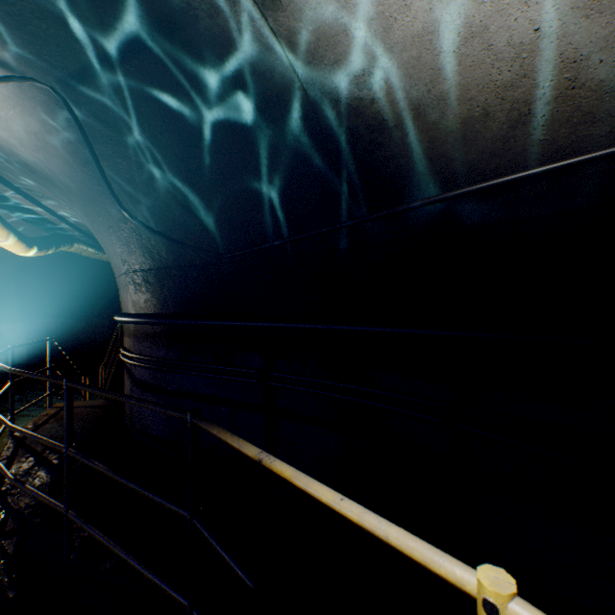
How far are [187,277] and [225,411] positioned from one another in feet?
5.05

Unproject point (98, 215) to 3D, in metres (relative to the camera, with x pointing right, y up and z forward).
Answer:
(-2.60, 1.14, 3.82)

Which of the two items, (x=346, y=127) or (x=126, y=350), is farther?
(x=126, y=350)

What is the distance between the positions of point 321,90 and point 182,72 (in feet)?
3.54

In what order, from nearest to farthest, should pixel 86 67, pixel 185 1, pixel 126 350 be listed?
pixel 185 1
pixel 86 67
pixel 126 350

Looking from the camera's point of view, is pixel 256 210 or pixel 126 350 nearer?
pixel 256 210

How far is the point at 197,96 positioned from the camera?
2.35m

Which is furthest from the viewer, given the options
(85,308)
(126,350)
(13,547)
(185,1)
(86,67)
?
(85,308)

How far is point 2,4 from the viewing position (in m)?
2.08

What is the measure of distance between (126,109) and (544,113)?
9.91ft

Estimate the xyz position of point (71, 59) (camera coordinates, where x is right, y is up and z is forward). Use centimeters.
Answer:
(-182, 192, 237)

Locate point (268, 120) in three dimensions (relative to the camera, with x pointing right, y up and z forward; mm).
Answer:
(-288, 1384, 2277)

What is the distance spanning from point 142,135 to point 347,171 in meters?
1.96

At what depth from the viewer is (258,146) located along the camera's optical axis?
2441mm

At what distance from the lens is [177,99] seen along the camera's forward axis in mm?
2420

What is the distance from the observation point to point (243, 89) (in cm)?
219

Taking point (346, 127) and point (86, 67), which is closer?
point (346, 127)

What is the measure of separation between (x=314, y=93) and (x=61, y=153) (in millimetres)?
2965

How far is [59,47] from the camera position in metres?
2.31

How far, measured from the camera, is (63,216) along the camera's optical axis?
702 cm

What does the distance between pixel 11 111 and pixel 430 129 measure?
3896 millimetres

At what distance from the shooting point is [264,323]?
2.89 meters

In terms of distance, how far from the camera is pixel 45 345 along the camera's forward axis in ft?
36.9
